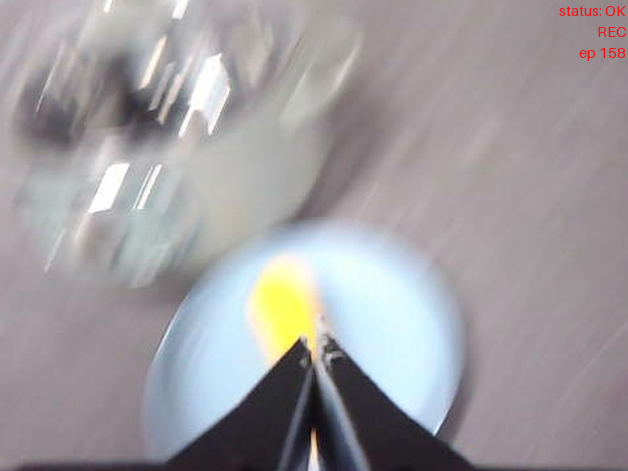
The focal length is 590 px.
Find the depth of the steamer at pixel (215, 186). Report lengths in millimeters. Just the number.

403

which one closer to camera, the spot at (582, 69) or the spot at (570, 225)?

spot at (570, 225)

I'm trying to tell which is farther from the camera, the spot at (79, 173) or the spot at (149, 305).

spot at (149, 305)

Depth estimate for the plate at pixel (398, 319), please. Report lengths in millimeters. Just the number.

418

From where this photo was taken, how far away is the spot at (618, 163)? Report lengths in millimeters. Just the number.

498

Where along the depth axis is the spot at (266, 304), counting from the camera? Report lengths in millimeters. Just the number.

402

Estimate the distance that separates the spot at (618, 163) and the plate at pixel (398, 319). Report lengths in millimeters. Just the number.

242

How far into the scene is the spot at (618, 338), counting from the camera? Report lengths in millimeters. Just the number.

392

